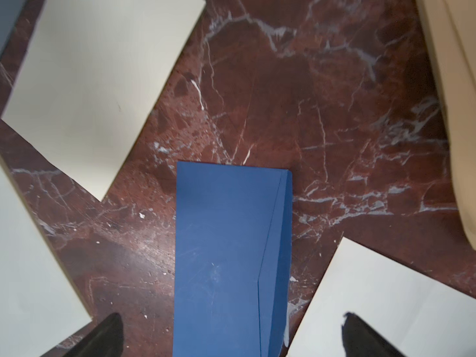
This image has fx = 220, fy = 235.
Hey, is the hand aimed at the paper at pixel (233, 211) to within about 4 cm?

Yes

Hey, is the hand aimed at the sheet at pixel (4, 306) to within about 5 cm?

No

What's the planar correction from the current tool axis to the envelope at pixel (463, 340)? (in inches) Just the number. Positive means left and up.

(-8.6, -4.7)

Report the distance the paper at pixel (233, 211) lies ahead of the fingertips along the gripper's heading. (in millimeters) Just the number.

132

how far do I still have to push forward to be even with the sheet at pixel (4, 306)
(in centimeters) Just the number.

2.2

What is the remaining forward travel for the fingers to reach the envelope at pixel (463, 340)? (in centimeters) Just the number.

6.9

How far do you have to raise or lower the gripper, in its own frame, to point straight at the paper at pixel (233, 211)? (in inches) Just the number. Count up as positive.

-1.0

